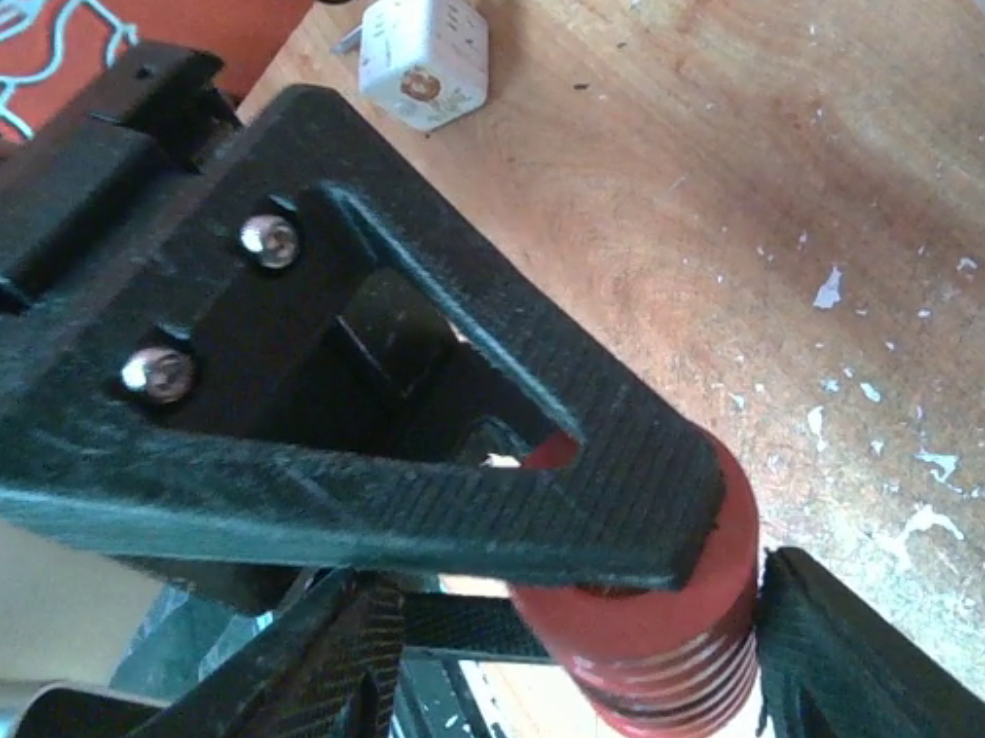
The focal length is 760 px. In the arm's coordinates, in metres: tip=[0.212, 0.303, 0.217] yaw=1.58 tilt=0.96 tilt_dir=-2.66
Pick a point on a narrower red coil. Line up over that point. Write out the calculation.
Narrower red coil: at (664, 661)
Where the gripper would land: (580, 586)
Error right in the picture ~ 0.014 m
Error up in the picture ~ -0.007 m
Picture right, in the arm's axes = (cos(yaw), sin(yaw)) = (cos(1.58), sin(1.58)) = (-0.009, 1.000)
Picture up, in the arm's axes = (-sin(yaw), cos(yaw)) = (-1.000, -0.009)
Move = error right * picture right + error up * picture up = 0.014 * (-0.009, 1.000) + (-0.007) * (-1.000, -0.009) = (0.007, 0.014) m
Goal = tip + move = (0.212, 0.303) + (0.007, 0.014) = (0.219, 0.317) m
Length of the move = sqrt(0.007**2 + 0.014**2) = 0.016 m
Lined up to begin with (within 0.02 m)? 0.016 < 0.02, so yes
